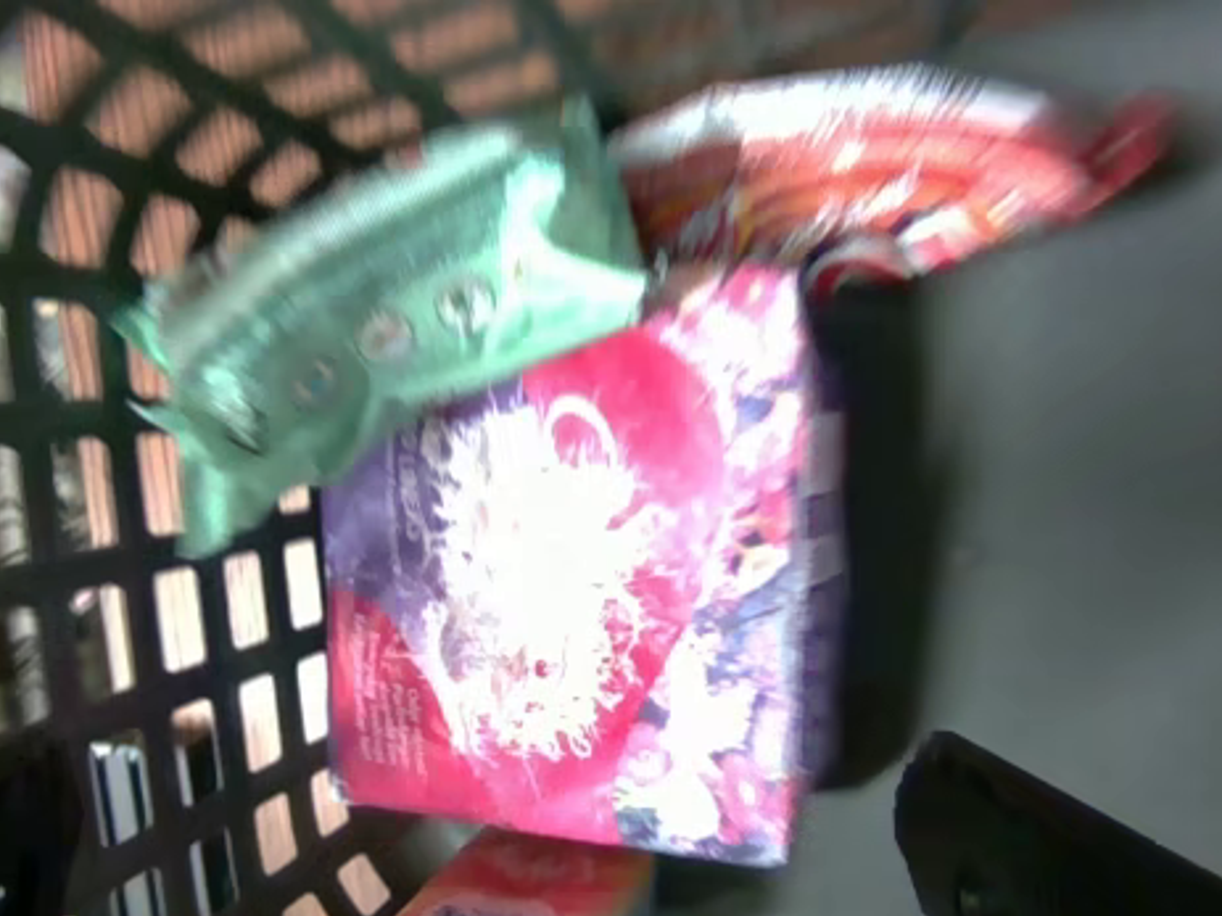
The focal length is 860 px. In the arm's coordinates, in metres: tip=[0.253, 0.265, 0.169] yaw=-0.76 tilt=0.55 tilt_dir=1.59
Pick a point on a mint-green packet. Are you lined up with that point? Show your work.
Mint-green packet: pixel (455, 267)
Spot straight below the gripper: (659, 603)
Error right in the picture ~ -0.042 m
Error up in the picture ~ 0.070 m
Picture right, in the arm's axes = (cos(yaw), sin(yaw)) = (cos(-0.76), sin(-0.76)) = (0.725, -0.689)
Picture up, in the arm's axes = (-sin(yaw), cos(yaw)) = (0.689, 0.725)
Move = error right * picture right + error up * picture up = -0.042 * (0.725, -0.689) + 0.070 * (0.689, 0.725) = (0.018, 0.080) m
Target = tip + move = (0.253, 0.265) + (0.018, 0.080) = (0.271, 0.345) m
Length of the move = sqrt(0.018**2 + 0.080**2) = 0.082 m
Lined up (within 0.02 m)? 0.082 >= 0.02, so no
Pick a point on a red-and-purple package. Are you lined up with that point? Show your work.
Red-and-purple package: pixel (571, 531)
Spot straight below the gripper: (659, 603)
Error right in the picture ~ -0.019 m
Error up in the picture ~ 0.015 m
Picture right, in the arm's axes = (cos(yaw), sin(yaw)) = (cos(-0.76), sin(-0.76)) = (0.725, -0.689)
Picture up, in the arm's axes = (-sin(yaw), cos(yaw)) = (0.689, 0.725)
Move = error right * picture right + error up * picture up = -0.019 * (0.725, -0.689) + 0.015 * (0.689, 0.725) = (-0.003, 0.024) m
Target = tip + move = (0.253, 0.265) + (-0.003, 0.024) = (0.250, 0.289) m
Length of the move = sqrt((-0.003)**2 + 0.024**2) = 0.024 m
Lined up (within 0.02 m)? 0.024 >= 0.02, so no
